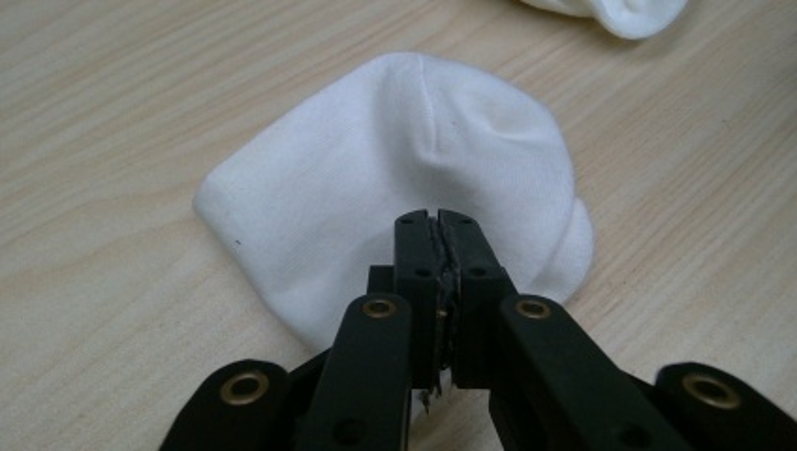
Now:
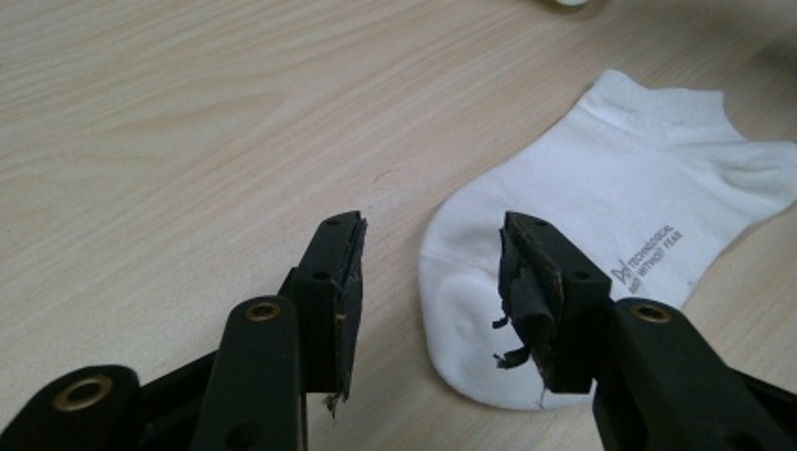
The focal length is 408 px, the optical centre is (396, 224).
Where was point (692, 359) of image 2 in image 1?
on the gripper
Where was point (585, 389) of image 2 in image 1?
on the gripper
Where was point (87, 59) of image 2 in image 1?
out of view
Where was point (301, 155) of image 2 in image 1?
[219, 334]
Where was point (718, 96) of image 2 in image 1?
out of view
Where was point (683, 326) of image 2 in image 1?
on the gripper
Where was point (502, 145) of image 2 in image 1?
hidden
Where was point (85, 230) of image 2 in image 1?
out of view
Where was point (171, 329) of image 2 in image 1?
out of view
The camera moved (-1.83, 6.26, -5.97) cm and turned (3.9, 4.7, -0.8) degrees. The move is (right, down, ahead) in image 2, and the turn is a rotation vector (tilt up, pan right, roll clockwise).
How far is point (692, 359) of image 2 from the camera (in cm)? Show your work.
Same point in image 1: it moves with the camera, so can't triangulate
Depth by eye ≈ 5.8 cm
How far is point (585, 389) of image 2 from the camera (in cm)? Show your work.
Same point in image 1: it moves with the camera, so can't triangulate
Depth by eye ≈ 7.6 cm
